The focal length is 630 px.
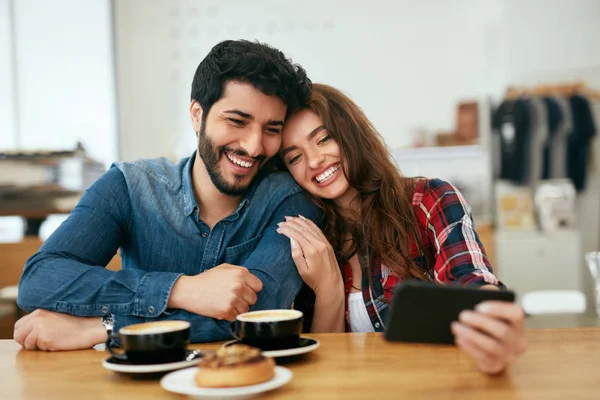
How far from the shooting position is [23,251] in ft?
10.9

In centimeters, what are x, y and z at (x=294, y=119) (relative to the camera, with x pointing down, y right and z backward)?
(-23, -2, -176)

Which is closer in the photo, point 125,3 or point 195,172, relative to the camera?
point 195,172

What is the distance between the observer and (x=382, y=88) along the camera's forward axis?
5.69 m

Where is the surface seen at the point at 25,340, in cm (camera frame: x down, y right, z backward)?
(29, -56, -129)

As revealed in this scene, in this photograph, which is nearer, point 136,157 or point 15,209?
point 15,209

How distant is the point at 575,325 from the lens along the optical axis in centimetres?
224

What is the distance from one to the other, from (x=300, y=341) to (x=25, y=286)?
645mm

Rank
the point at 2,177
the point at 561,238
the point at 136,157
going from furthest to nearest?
1. the point at 136,157
2. the point at 561,238
3. the point at 2,177

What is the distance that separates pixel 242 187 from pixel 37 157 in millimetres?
2056

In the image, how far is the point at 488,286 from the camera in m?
1.28

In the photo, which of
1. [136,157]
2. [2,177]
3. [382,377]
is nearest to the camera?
[382,377]

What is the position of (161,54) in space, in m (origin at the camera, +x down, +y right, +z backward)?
(-1.36, -1.29, -5.84)

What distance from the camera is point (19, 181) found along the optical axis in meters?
3.29

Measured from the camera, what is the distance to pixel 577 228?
5.38 metres

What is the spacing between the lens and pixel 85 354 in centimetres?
122

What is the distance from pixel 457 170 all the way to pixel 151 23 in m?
3.11

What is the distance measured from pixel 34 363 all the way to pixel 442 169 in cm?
457

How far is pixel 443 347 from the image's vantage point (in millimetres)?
1134

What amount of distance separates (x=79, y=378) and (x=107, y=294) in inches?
13.0

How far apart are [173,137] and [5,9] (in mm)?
1714

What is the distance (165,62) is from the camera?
584 cm

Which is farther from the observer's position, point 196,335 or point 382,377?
point 196,335
